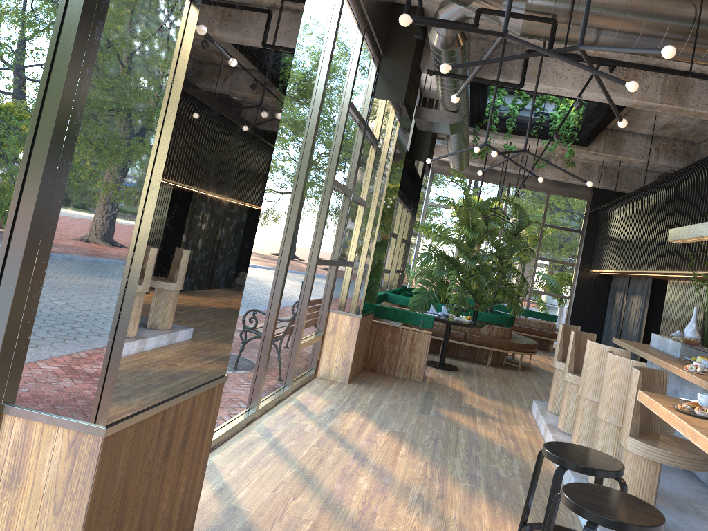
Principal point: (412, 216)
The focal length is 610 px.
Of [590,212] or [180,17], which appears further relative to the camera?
[590,212]

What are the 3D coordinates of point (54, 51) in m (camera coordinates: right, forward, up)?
(-1.23, 2.11, 0.57)

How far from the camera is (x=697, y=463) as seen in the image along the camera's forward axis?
11.6 feet

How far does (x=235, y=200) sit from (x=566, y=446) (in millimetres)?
2141

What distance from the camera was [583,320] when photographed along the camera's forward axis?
1453 cm

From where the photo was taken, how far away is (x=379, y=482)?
13.6 ft

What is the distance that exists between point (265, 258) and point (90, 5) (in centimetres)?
275

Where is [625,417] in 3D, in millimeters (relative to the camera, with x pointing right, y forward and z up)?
(1341, 3863, -1268)

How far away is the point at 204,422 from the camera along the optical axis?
9.51 ft

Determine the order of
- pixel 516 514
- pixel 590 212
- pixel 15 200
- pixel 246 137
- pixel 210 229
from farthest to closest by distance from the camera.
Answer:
1. pixel 590 212
2. pixel 516 514
3. pixel 246 137
4. pixel 210 229
5. pixel 15 200

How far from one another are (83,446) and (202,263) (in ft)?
2.63

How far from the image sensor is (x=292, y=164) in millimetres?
4898

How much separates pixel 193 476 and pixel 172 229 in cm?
135

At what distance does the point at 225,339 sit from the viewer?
117 inches

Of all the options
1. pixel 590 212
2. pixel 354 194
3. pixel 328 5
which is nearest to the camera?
pixel 328 5

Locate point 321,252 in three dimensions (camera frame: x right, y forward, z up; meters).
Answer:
(-0.95, 6.39, -0.38)

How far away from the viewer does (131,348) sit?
2.12 meters

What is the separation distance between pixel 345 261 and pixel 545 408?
111 inches

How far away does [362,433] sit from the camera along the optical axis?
5166 millimetres

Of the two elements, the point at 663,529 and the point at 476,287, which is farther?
the point at 476,287

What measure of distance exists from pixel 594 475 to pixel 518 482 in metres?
1.90

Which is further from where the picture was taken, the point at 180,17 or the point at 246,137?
the point at 246,137

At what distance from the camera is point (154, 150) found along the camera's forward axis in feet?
6.95
